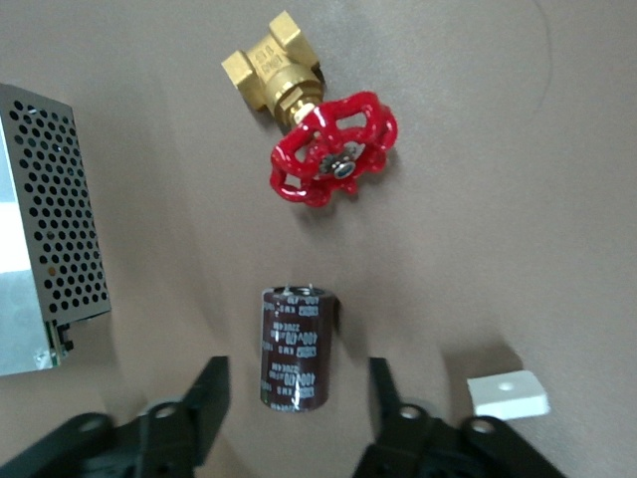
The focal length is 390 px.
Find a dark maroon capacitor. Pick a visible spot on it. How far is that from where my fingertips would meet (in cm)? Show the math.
Where the fingertips would meet: pixel (297, 389), depth ≈ 16.4 cm
Dark maroon capacitor: pixel (297, 350), depth ≈ 15.0 cm
Ahead = object depth - fingertip depth = 15.0 - 16.4 = -1.4 cm
Right of the fingertips ≈ 0.1 cm
Down from the fingertips ≈ -2.1 cm
Total distance = sqrt(ahead^2 + right^2 + down^2) = sqrt((-1.4)^2 + 0.1^2 + (-2.1)^2) = 2.5 cm
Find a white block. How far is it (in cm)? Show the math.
Position in the image: (509, 395)
Edges: (472, 402), (544, 390)
Apparent span = sqrt((544 - 472)^2 + (402 - 390)^2) = 73 px
Physical span ≈ 2.6 cm
Distance from the camera = focal length * physical span / apparent span = 390 * 2.6 / 73 = 13.9 cm
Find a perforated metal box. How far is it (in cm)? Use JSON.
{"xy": [50, 239], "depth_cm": 17.1}
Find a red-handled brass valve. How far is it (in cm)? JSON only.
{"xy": [334, 159], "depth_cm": 13.9}
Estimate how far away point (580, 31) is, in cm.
15.0
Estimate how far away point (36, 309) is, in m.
0.159
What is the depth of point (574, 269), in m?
0.155
